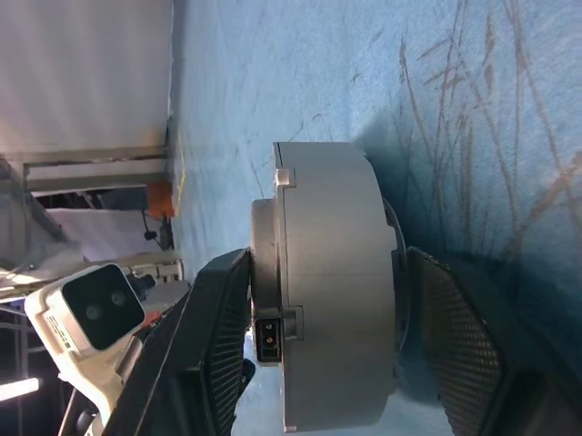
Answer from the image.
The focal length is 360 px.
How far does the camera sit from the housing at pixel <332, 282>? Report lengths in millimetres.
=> 88 millimetres
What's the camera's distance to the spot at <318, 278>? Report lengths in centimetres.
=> 8.8 centimetres
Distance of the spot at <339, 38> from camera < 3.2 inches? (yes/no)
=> no
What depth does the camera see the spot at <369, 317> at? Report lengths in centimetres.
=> 8.8 centimetres
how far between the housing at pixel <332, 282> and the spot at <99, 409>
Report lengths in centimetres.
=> 16.2 centimetres
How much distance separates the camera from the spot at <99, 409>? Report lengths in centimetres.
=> 18.0 centimetres
